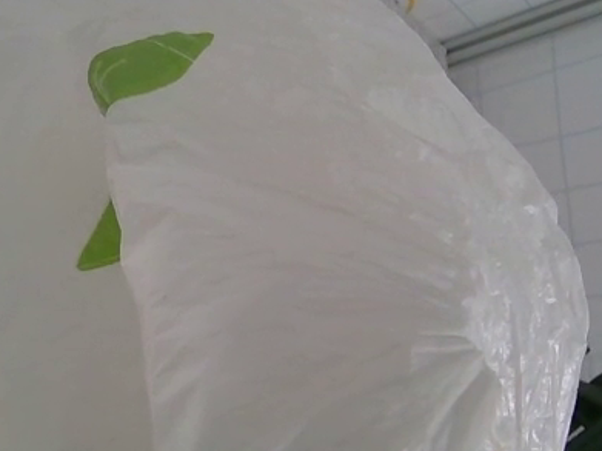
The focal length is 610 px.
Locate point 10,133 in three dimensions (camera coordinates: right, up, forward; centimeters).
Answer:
(-13.8, 4.4, 27.7)

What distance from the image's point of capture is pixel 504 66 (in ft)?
2.917

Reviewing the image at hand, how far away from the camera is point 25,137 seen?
281 millimetres

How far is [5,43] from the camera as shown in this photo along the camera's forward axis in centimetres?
28.2

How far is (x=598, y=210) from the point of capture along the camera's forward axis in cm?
80.1

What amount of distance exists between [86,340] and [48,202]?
0.070 metres

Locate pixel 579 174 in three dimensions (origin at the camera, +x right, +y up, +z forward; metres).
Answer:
(0.355, 0.063, 0.819)

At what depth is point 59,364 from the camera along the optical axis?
272 mm

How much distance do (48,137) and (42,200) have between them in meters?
0.031

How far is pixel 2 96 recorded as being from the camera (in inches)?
10.90

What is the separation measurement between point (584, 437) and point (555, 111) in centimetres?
63.0

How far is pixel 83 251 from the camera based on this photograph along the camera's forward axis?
0.957ft

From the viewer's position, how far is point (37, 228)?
0.278 meters

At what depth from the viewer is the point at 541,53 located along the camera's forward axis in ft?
2.835

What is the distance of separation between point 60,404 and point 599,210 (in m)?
0.727

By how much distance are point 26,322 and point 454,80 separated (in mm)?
785

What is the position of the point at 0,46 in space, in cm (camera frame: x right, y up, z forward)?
(-14.3, 8.5, 28.0)

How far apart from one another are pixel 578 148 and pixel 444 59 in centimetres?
21.2
